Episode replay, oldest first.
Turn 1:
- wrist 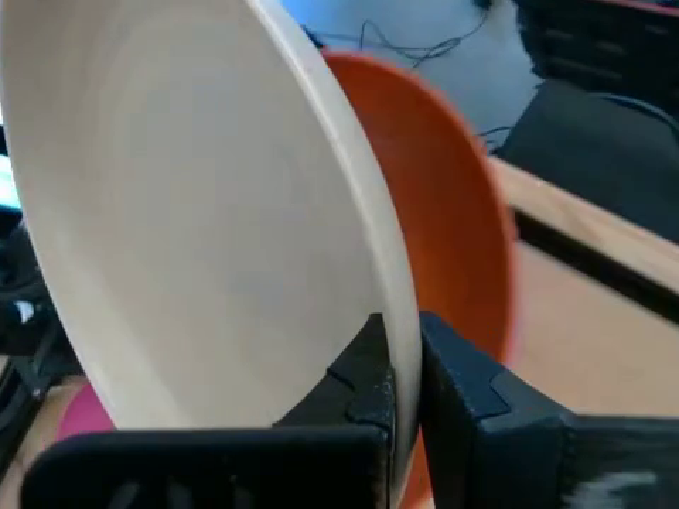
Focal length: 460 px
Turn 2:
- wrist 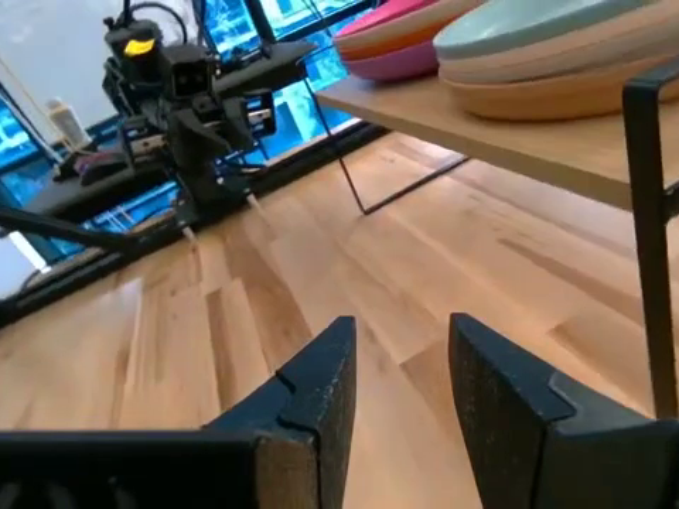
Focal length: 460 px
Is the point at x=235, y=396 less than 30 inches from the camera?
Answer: yes
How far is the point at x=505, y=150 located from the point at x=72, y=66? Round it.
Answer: 127 inches
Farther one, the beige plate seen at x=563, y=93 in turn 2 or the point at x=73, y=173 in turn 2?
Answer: the point at x=73, y=173 in turn 2
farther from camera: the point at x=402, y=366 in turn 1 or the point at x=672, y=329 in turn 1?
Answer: the point at x=672, y=329 in turn 1
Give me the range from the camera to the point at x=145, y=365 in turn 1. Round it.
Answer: 7 inches
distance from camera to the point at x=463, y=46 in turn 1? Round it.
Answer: 50 inches
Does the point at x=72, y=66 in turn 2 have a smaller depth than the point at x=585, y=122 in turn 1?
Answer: no
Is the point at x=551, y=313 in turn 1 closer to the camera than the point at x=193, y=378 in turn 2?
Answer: yes
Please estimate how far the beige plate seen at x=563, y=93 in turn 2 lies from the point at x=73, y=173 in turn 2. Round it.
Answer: 49 inches
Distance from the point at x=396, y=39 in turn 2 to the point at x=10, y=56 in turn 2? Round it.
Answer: 126 inches
